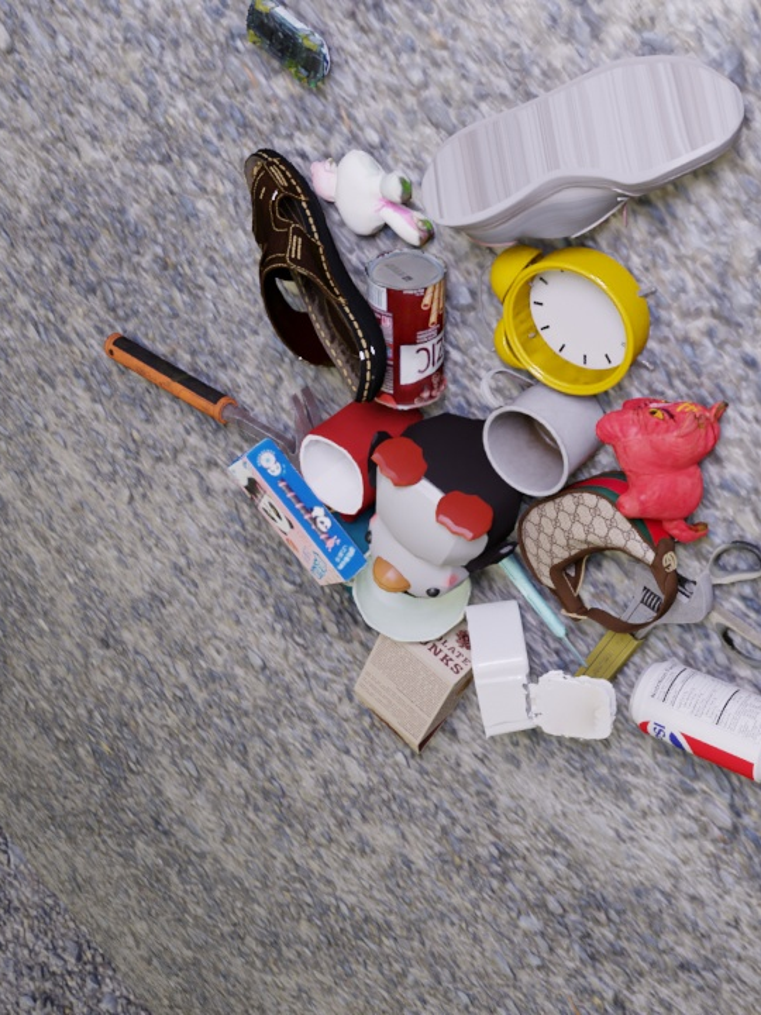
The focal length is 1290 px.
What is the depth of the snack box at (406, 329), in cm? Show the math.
Endpoints: (406, 249), (406, 409)
Real size ≈ 13.9 cm
Size in pixels = 409 - 249 = 160 px
Depth = focal length * real size / size in pixels = 1290 * 13.9 / 160 = 112.1 cm
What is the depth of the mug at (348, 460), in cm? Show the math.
Endpoints: (407, 410), (344, 518)
Real size ≈ 12.0 cm
Size in pixels = sqrt((407 - 344)^2 + (518 - 410)^2) = 125 px
Depth = focal length * real size / size in pixels = 1290 * 12.0 / 125 = 123.8 cm
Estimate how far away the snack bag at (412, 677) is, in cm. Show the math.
Endpoints: (464, 621), (414, 750)
Real size ≈ 15.1 cm
Size in pixels = sqrt((464 - 414)^2 + (750 - 621)^2) = 138 px
Depth = focal length * real size / size in pixels = 1290 * 15.1 / 138 = 141.2 cm
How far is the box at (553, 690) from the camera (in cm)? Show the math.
Endpoints: (473, 683), (611, 684)
Real size ≈ 13.2 cm
Size in pixels = sqrt((611 - 473)^2 + (684 - 683)^2) = 138 px
Depth = focal length * real size / size in pixels = 1290 * 13.2 / 138 = 123.4 cm
